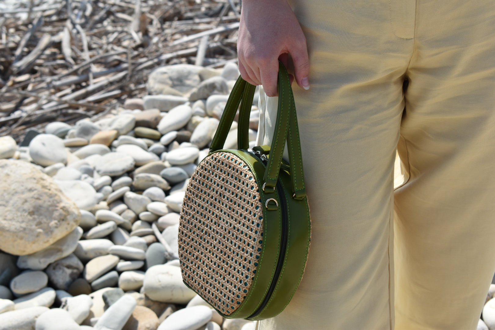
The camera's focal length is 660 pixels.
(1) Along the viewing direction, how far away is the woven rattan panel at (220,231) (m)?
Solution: 0.844m
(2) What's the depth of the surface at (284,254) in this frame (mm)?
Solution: 807mm
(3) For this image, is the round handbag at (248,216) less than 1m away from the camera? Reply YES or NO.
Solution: YES
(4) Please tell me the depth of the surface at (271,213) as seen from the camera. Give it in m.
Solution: 0.800m
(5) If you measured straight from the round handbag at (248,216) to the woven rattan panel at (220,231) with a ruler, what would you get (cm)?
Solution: 5.4cm
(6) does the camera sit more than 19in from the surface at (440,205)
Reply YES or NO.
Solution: YES
